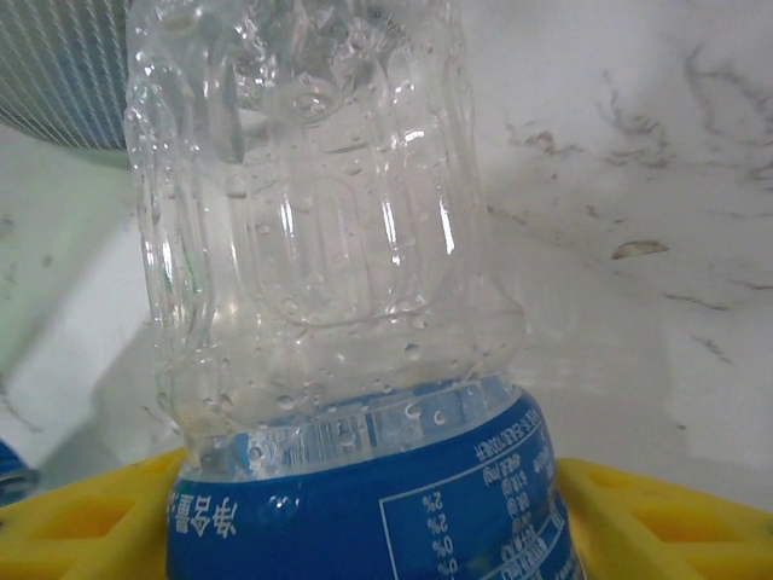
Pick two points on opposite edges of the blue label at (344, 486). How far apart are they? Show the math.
Real size ≈ 5.7 cm
Edge pixels: (175, 486), (552, 486)
Size in pixels = 552 − 175 = 377 px
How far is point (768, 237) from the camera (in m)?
0.131
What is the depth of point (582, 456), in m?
0.132
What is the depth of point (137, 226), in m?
0.168
